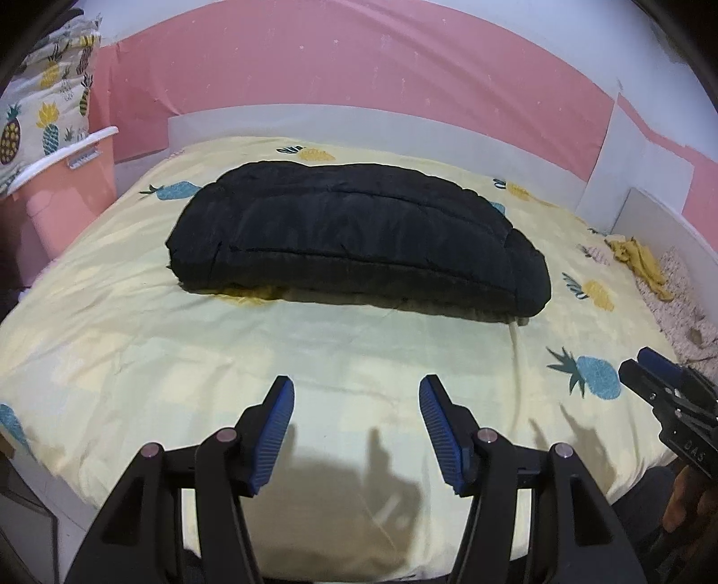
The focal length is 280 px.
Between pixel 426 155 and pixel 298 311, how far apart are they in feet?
2.87

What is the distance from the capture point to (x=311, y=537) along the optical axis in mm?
126

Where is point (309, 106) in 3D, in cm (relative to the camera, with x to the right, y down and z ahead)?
(-15.2, -68.1, 74.1)

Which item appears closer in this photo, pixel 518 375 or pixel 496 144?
pixel 518 375

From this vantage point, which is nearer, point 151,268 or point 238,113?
point 151,268

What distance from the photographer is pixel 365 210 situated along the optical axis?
25.7cm

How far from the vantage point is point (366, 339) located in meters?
0.25

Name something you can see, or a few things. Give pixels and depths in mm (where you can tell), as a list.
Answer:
- pink bin (67, 188)
- black quilted padded coat (355, 238): 253 mm
- pale yellow pineapple-print sheet (135, 323): 207 mm
- pineapple-print pillow (50, 112)

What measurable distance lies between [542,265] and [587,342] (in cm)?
14.7

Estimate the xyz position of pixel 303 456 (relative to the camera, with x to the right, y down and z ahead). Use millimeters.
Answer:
(-34, 100, 166)

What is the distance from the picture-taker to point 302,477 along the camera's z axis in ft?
0.51

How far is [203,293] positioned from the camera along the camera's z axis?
0.835 feet

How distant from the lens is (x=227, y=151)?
0.68m

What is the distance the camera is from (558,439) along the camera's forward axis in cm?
18.5

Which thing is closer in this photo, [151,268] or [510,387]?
[510,387]

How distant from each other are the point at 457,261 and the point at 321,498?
0.794 ft

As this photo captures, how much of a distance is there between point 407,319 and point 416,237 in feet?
0.27

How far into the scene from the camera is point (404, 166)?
0.76 metres
